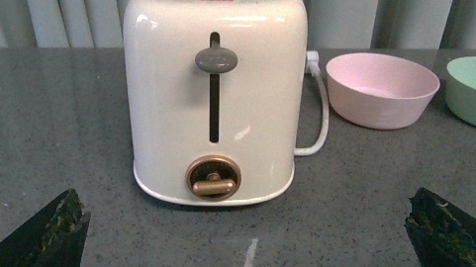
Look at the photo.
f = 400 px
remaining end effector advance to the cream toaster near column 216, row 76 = 13.4 centimetres
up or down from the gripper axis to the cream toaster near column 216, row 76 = down
